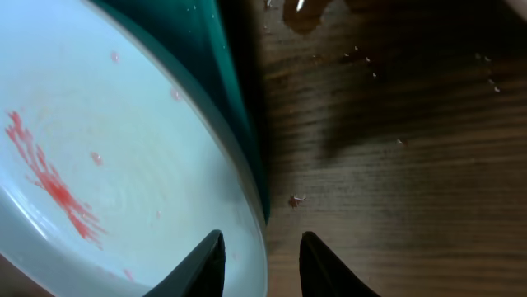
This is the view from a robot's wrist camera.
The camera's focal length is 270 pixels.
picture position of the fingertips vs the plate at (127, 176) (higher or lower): Lower.
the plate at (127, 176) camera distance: 12 cm.
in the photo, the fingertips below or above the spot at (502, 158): Below.
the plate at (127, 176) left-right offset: Left by 6 cm.
